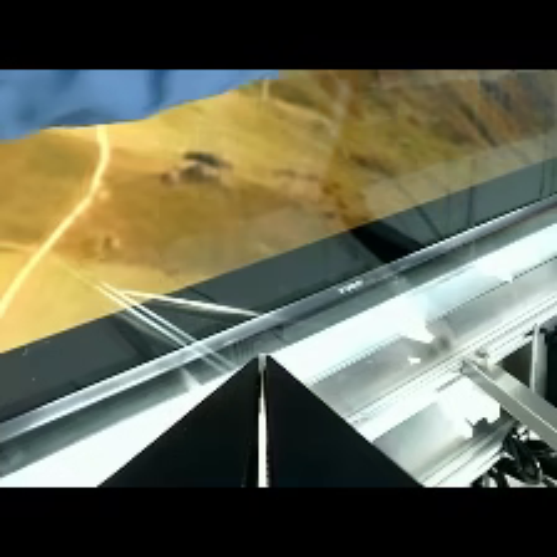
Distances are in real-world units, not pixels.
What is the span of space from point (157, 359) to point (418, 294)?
0.829ft

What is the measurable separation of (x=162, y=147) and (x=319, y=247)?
160 millimetres

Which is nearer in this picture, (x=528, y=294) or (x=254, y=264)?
(x=254, y=264)

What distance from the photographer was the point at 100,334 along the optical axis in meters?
0.388

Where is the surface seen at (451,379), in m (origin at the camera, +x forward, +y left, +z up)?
(0.570, -0.183, -0.087)

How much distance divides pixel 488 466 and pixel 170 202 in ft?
1.573

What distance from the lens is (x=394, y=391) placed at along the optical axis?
1.762ft

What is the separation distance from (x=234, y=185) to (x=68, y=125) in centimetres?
12.1

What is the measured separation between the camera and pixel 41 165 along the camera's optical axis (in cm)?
33.8

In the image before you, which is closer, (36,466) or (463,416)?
(36,466)

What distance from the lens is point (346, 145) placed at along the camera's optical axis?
0.468 m

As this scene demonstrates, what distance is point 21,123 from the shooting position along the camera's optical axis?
0.322 meters

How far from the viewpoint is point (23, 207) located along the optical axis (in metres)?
0.339

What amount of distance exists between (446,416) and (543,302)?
177 mm

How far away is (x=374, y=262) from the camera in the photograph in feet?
1.709

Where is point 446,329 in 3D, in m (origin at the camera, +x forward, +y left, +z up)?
(0.575, -0.180, -0.040)

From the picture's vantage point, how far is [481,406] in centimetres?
64.4

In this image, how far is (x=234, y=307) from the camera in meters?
0.445

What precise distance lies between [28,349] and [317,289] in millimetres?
229

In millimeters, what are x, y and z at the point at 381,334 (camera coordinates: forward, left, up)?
(522, -107, -41)
